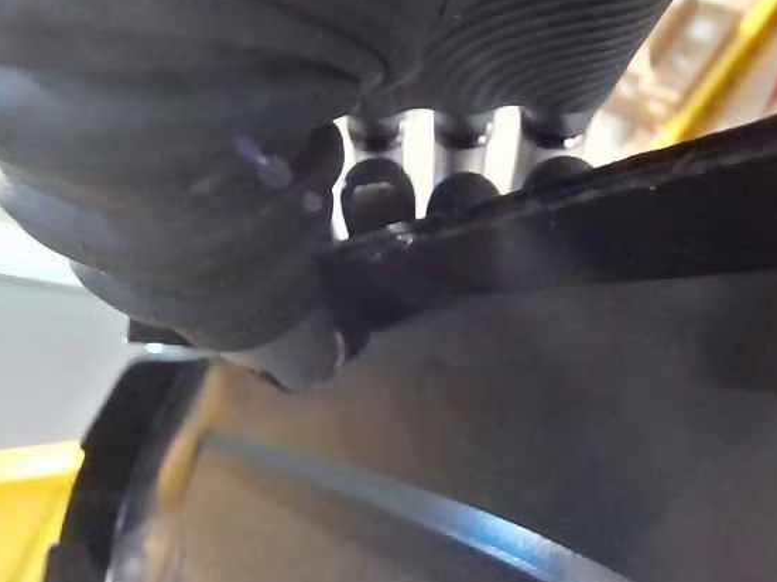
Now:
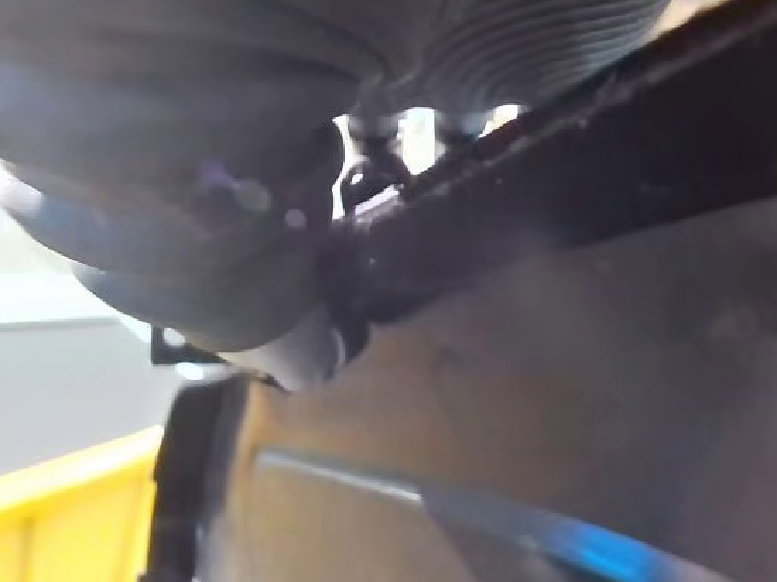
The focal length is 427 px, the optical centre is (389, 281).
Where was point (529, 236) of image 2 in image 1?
moved
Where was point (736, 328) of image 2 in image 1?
moved
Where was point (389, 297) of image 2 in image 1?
moved
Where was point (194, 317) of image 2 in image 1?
on the gripper
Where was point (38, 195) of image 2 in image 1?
on the gripper
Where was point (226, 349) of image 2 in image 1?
on the gripper
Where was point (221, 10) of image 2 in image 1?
on the gripper
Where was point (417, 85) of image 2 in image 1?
on the gripper
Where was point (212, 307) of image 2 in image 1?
on the gripper
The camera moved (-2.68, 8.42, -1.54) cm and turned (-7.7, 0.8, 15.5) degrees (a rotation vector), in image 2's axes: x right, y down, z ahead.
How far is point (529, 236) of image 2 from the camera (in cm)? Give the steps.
Match in image 1: it moved, so can't triangulate
Depth ~ 6.0 cm
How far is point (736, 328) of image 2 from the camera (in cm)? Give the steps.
Match in image 1: it moved, so can't triangulate
Depth ~ 4.7 cm
